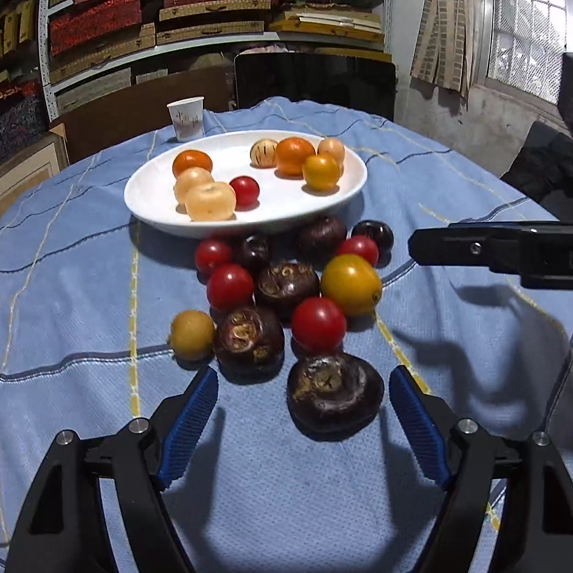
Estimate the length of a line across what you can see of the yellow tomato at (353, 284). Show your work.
Actual size ≈ 3.7 cm
Edges: (328, 262), (376, 305)
Size in the image = sqrt((376 - 328)^2 + (305 - 262)^2) = 64 px
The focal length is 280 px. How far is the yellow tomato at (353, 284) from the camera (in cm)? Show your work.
Distance = focal length * actual size / size in the image = 280 * 3.7 / 64 = 16.2 cm
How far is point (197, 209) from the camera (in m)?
0.201
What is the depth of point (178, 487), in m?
0.102
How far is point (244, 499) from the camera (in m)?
0.102
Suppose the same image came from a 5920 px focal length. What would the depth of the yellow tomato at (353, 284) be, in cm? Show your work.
Distance = focal length * actual size / size in the image = 5920 * 3.7 / 64 = 342.2 cm
